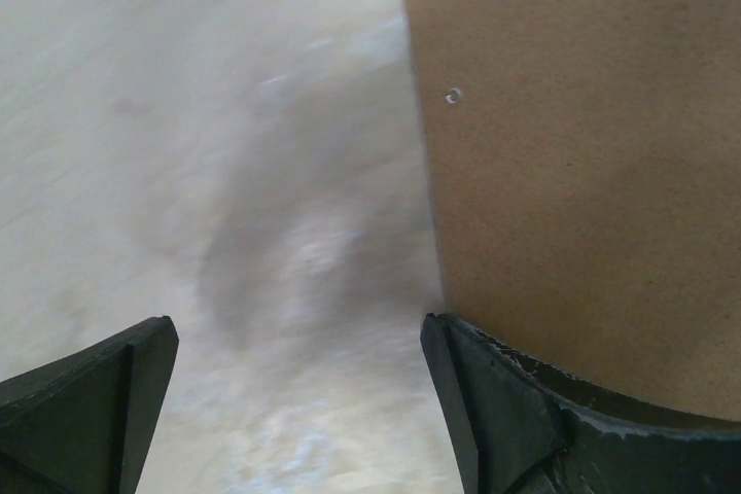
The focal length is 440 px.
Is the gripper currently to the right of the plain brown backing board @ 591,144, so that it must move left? nope
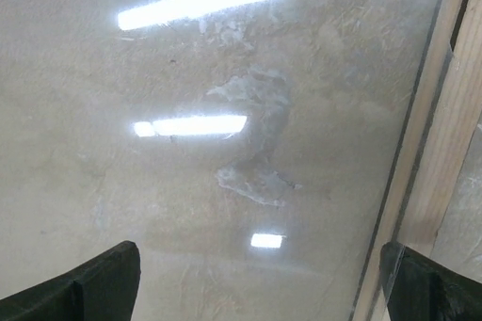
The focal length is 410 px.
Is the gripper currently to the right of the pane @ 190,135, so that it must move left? yep
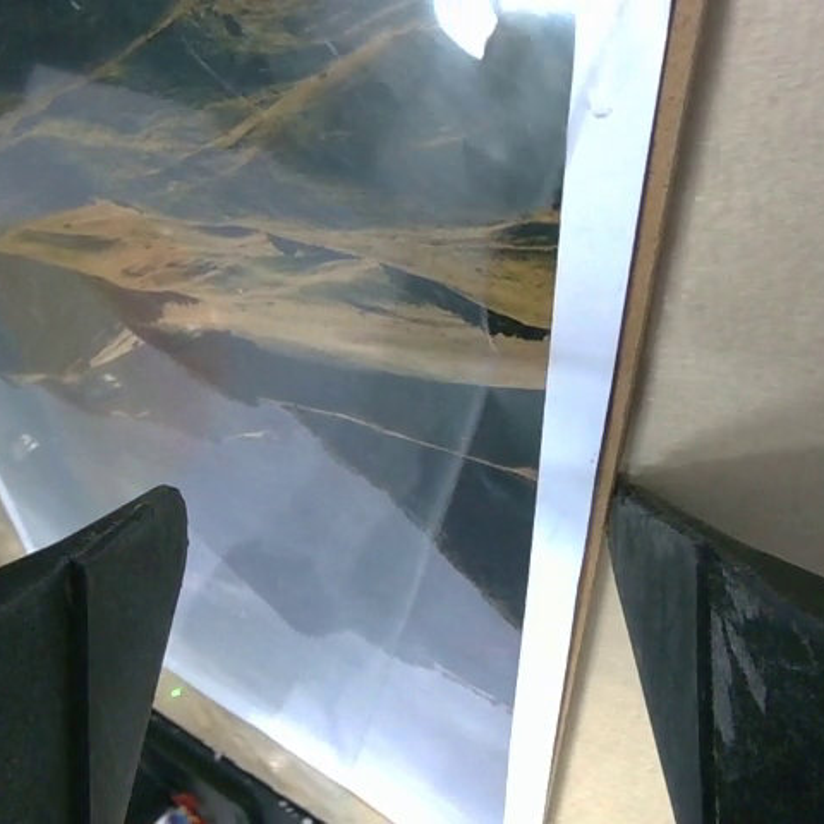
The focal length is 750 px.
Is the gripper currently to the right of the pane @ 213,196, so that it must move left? yep
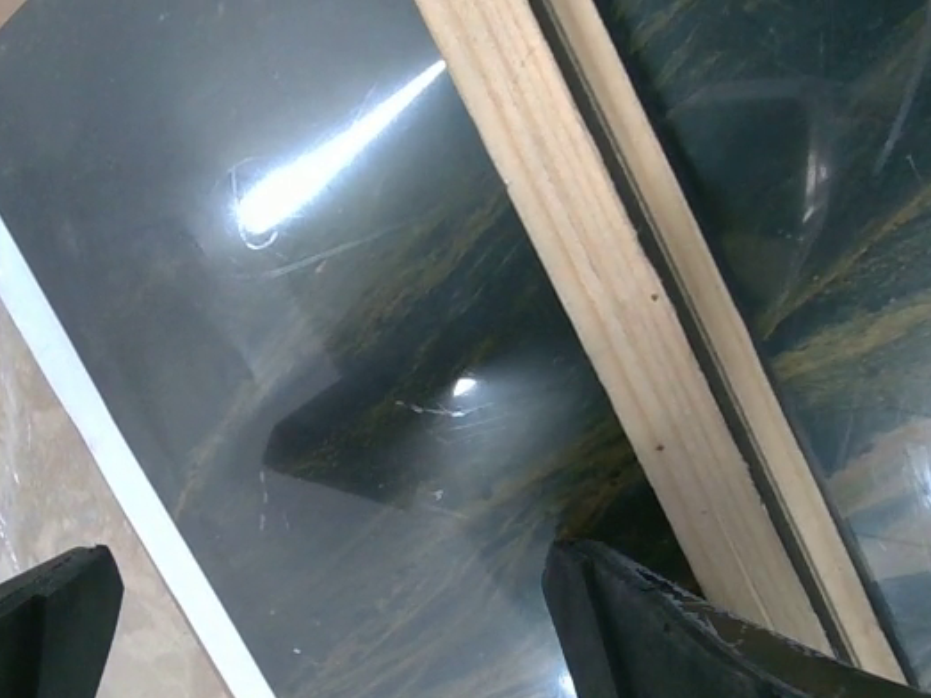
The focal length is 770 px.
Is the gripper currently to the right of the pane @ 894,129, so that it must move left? nope
